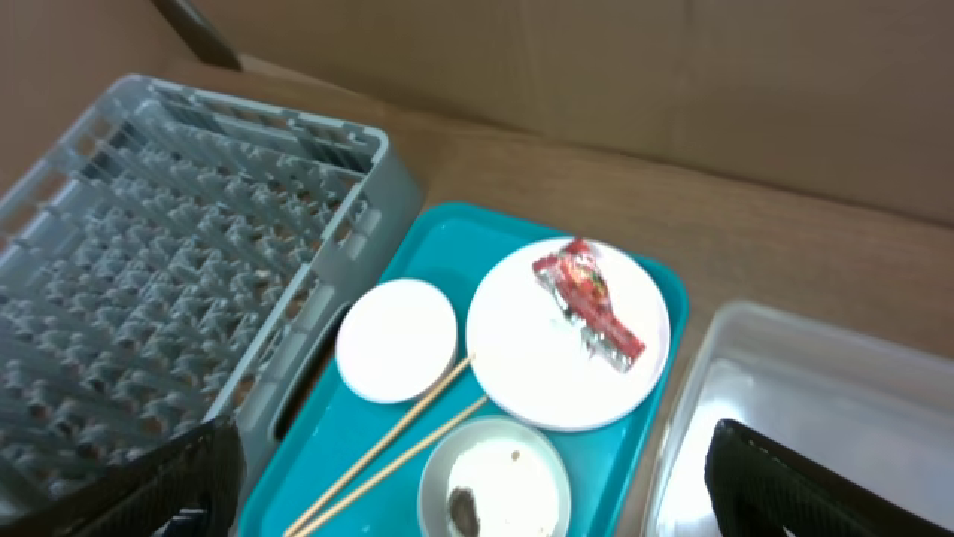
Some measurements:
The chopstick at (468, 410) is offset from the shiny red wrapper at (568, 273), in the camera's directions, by 95 millimetres left, 126 millimetres down and 16 millimetres back.
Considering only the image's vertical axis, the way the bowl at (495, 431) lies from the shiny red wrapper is down.
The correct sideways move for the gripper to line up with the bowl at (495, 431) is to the right.
